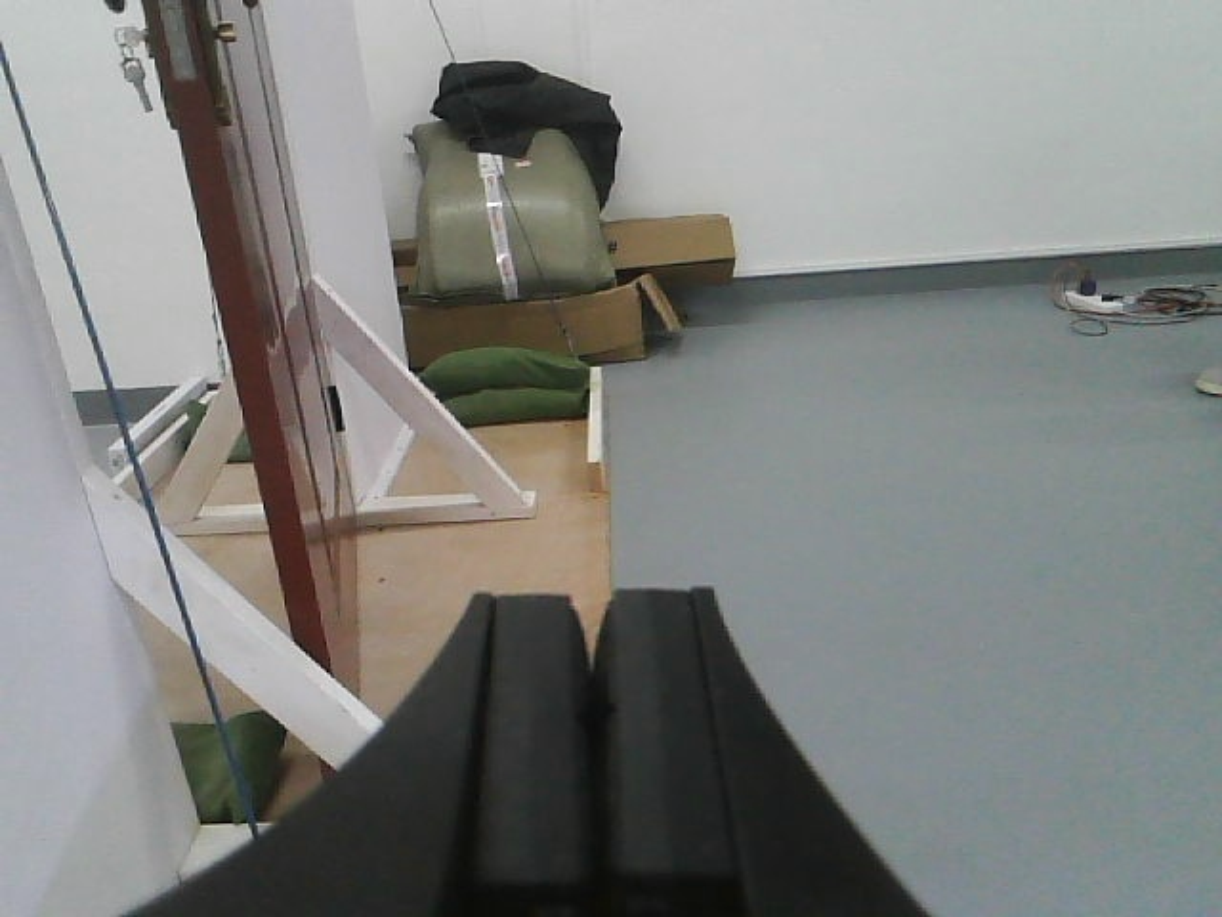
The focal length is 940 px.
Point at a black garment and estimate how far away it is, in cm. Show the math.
Pixel: (493, 100)
Edge pixels: (441, 79), (616, 155)
Span in the image = √((616 − 441)² + (155 − 79)²) = 191 px
Real span ≈ 60.4 cm
Distance = focal length × real span / span in the image = 940 × 60.4 / 191 = 297.3 cm
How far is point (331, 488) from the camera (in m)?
1.483
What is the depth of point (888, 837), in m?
1.214
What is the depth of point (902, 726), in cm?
139.5
